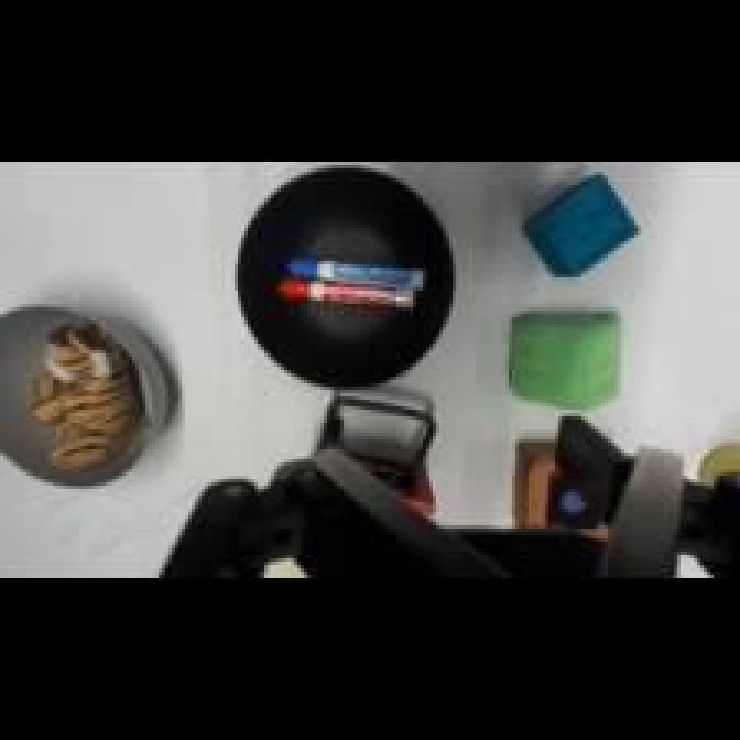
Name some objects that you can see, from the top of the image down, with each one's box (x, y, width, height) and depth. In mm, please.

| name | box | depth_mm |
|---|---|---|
| black bowl | [238, 168, 218, 222] | 359 |
| blue cube | [522, 175, 119, 103] | 313 |
| blue marker | [287, 258, 139, 33] | 365 |
| red marker | [281, 281, 135, 30] | 365 |
| gray bowl | [0, 307, 168, 182] | 403 |
| green block | [512, 314, 112, 96] | 341 |
| orange wooden box | [512, 443, 96, 99] | 367 |

